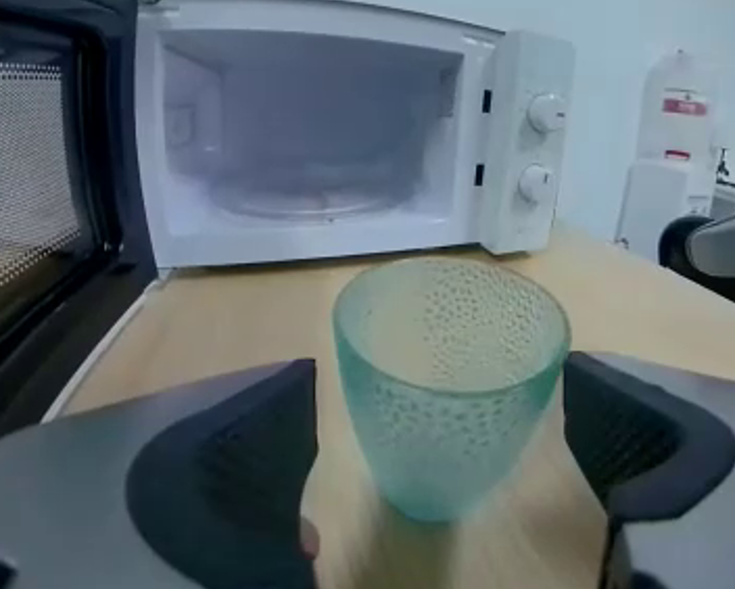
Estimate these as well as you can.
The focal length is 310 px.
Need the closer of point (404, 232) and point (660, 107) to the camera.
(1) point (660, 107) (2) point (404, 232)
2
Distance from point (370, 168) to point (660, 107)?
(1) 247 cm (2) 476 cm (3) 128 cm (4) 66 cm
3
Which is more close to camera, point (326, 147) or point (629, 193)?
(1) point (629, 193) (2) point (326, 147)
2
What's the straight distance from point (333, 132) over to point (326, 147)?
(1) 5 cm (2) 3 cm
2
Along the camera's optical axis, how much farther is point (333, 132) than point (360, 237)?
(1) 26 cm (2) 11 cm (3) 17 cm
3
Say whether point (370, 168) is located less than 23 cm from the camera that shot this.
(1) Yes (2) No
2
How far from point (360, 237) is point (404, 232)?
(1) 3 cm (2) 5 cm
2
